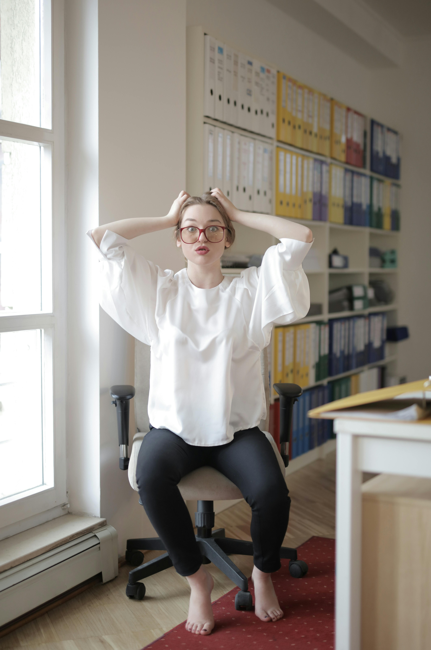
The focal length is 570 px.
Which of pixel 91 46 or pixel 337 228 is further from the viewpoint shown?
pixel 337 228

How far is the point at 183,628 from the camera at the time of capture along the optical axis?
1696 millimetres

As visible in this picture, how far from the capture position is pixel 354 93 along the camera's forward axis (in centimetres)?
424

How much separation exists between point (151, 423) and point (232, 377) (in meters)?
0.31

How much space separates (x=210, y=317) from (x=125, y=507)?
86 centimetres

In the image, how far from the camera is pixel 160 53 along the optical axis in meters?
2.22

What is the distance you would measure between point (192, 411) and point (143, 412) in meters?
0.36

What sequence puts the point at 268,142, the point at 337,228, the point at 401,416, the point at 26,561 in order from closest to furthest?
1. the point at 401,416
2. the point at 26,561
3. the point at 268,142
4. the point at 337,228

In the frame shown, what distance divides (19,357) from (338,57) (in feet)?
10.5

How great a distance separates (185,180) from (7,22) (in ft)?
2.75

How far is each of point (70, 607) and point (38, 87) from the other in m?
1.73

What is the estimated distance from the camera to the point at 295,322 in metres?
3.15

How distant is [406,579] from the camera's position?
3.49 feet

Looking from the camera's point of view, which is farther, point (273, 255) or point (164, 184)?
point (164, 184)

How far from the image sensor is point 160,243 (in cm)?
228

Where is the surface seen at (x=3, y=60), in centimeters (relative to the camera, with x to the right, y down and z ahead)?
(-69, -86, 187)

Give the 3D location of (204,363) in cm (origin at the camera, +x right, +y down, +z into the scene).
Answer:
(-4, 12, 178)

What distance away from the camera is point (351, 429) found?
1040 millimetres

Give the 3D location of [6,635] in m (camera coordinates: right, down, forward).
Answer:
(-0.61, 0.91, 1.68)

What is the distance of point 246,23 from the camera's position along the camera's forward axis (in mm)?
3041

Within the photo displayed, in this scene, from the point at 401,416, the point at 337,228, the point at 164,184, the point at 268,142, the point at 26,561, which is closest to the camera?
the point at 401,416

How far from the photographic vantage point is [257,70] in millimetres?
2748

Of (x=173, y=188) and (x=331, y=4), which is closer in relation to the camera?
(x=173, y=188)
